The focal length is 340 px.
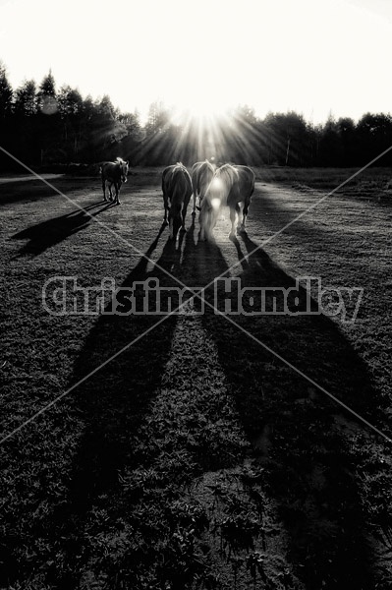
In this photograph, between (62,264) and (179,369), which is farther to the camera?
(62,264)

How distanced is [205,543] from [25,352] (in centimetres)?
333

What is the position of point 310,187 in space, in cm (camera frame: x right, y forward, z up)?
(870, 2552, 814)

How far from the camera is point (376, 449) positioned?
3146mm

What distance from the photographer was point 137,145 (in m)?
56.0

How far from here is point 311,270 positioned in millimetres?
7859

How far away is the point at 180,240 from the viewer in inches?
393

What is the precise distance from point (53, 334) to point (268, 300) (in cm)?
373

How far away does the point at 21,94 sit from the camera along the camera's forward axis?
6325 centimetres

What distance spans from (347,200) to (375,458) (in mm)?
19048

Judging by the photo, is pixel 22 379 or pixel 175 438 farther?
pixel 22 379

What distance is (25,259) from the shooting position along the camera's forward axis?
8.20 metres

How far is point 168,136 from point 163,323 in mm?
59969

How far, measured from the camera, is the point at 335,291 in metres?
6.70

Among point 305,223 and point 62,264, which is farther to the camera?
point 305,223

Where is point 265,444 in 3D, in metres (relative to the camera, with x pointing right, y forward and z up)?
(0.66, 3.18, -1.42)

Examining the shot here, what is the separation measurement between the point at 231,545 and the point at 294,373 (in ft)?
7.34

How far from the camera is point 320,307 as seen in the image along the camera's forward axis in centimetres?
605

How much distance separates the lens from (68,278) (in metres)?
7.14

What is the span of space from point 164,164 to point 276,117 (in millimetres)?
31449

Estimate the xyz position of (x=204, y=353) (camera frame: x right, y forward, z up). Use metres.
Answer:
(0.12, 4.60, -0.80)

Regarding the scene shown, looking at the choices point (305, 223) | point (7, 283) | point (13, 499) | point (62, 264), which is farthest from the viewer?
point (305, 223)

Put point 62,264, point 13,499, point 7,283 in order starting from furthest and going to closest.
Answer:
1. point 62,264
2. point 7,283
3. point 13,499
